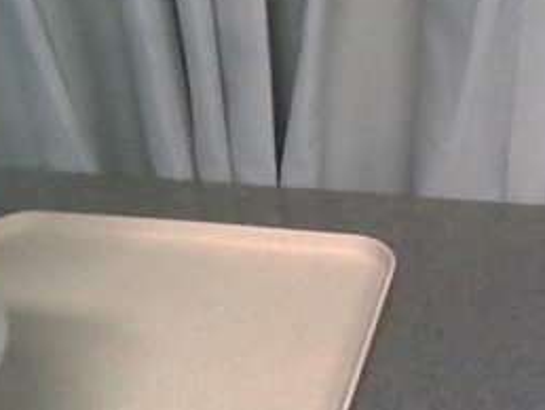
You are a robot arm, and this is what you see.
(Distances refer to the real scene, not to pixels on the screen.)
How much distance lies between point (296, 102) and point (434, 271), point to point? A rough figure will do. ~179 millimetres
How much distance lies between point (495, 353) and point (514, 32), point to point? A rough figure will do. ~223 millimetres
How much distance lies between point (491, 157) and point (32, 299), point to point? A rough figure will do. ~340 millimetres
